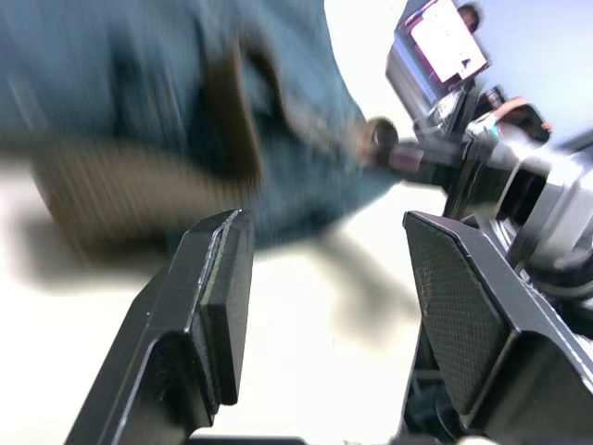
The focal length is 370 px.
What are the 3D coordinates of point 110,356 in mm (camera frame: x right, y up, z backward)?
(-27, -20, -54)

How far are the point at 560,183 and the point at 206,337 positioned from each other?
0.21m

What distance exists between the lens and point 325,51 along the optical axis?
47.1cm

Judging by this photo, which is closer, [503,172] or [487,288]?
[487,288]

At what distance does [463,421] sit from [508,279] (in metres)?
0.03

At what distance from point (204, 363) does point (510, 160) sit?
8.66 inches

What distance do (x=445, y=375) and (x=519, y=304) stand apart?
2.5 centimetres

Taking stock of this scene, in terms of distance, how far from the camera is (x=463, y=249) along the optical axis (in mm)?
70

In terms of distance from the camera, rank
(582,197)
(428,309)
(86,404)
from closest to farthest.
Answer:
(86,404) < (428,309) < (582,197)

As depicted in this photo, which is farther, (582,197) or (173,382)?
(582,197)

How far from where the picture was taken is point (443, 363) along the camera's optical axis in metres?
0.07

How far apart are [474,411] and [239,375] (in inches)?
1.73

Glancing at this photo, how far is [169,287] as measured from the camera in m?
0.06

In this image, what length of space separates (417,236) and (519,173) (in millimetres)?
160

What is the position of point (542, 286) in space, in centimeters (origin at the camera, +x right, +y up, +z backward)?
(17.4, -4.7, -25.3)

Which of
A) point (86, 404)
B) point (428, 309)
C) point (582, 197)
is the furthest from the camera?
point (582, 197)

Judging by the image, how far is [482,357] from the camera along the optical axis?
0.06 m

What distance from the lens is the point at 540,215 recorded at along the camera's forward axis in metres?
0.20

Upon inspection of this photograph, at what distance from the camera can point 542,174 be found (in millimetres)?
203

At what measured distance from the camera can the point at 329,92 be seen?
16.28 inches

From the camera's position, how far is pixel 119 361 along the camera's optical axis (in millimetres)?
53

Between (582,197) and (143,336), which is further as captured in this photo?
(582,197)

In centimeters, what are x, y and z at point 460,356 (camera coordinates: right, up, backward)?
(3.2, -2.6, -6.8)
